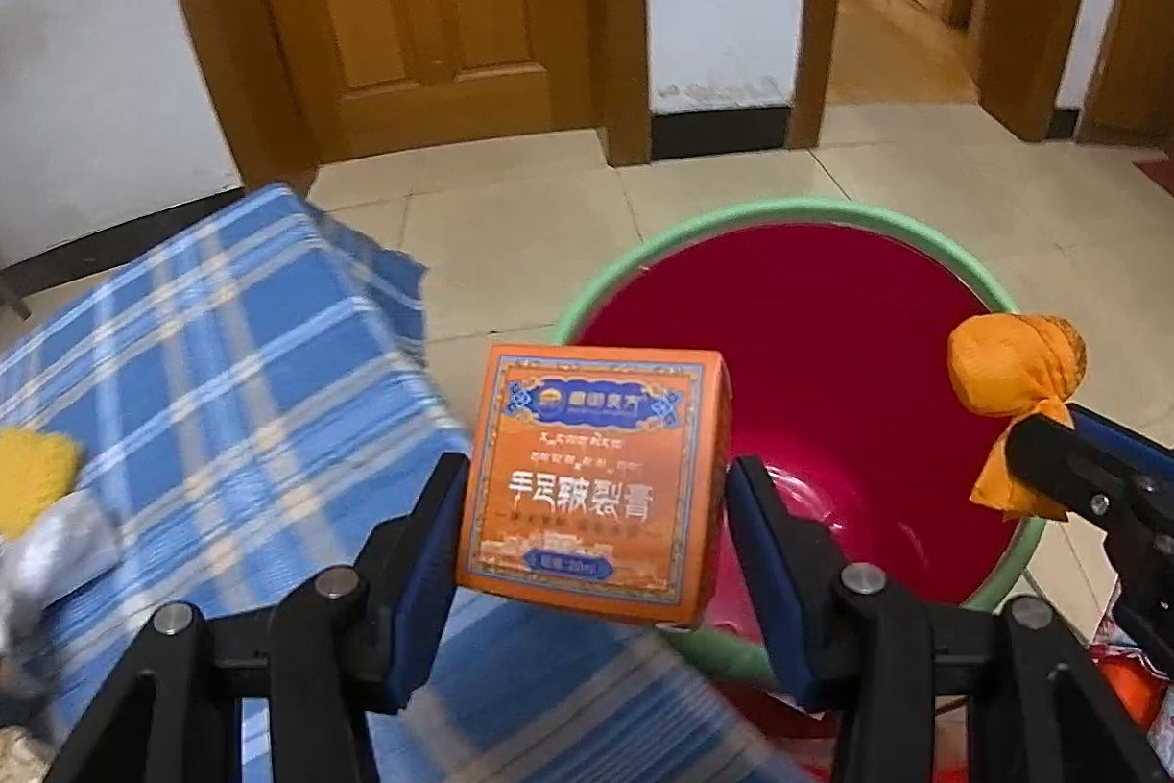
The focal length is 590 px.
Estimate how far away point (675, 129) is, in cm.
131.8
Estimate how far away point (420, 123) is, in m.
1.430
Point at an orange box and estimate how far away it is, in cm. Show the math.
Location: (601, 451)
Opposite edges: (471, 464), (721, 492)
Apparent size = √((721 − 471)² + (492 − 464)²) = 252 px
Actual size ≈ 4.4 cm
Distance from the camera = focal length × actual size ÷ apparent size = 590 × 4.4 ÷ 252 = 10.3 cm
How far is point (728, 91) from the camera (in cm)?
127.7
